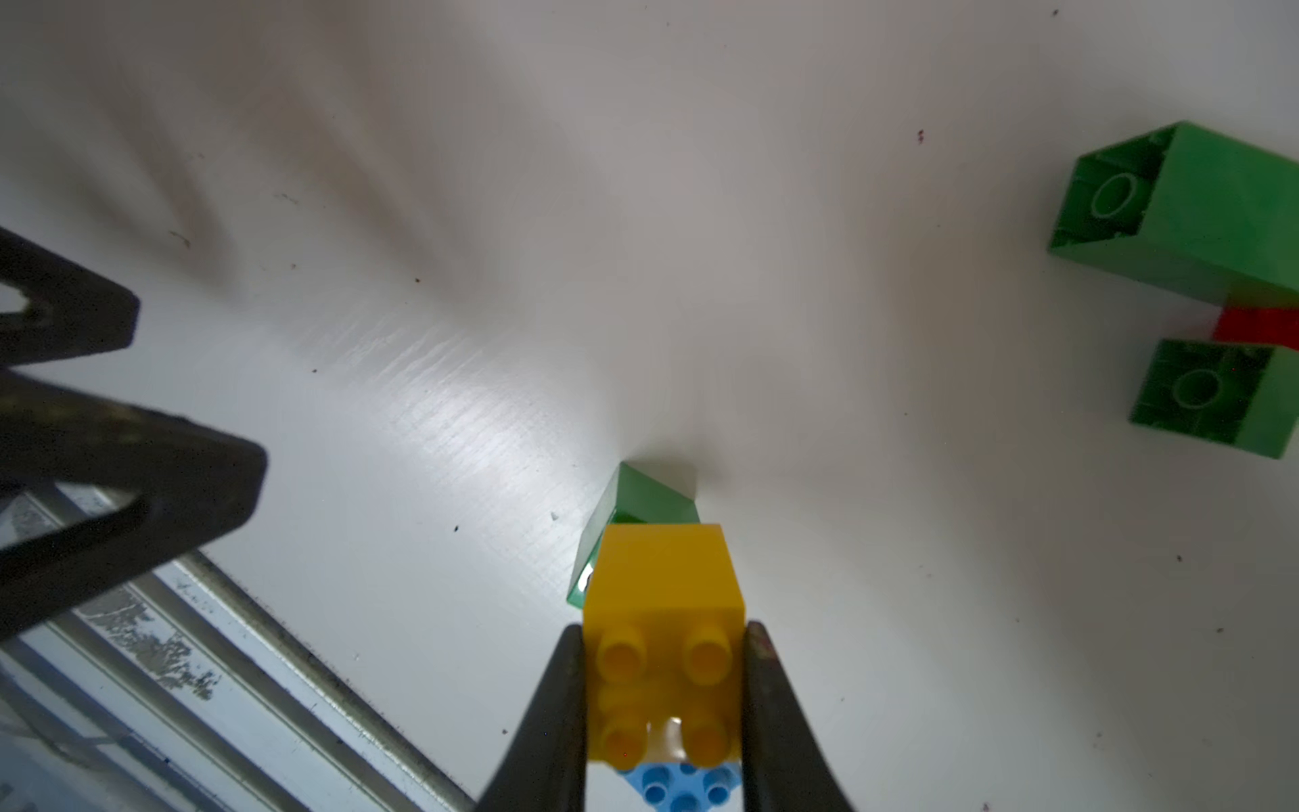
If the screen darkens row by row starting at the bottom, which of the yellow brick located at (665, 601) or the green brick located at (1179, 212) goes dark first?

The yellow brick.

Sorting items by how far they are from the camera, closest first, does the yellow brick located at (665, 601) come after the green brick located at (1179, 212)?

No.

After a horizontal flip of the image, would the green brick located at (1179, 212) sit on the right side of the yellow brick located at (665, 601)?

No.

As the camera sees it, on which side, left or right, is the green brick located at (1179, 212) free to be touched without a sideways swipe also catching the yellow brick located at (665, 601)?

Right.

